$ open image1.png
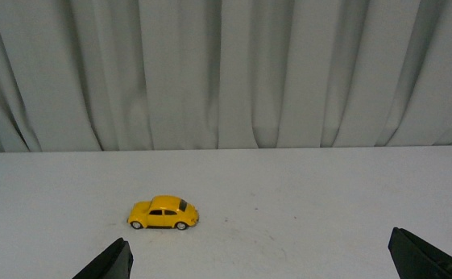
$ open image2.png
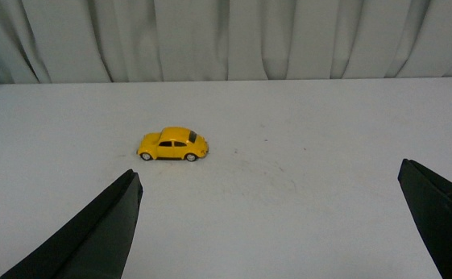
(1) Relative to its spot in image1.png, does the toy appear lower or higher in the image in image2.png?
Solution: higher
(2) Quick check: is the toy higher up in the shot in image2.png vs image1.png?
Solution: yes
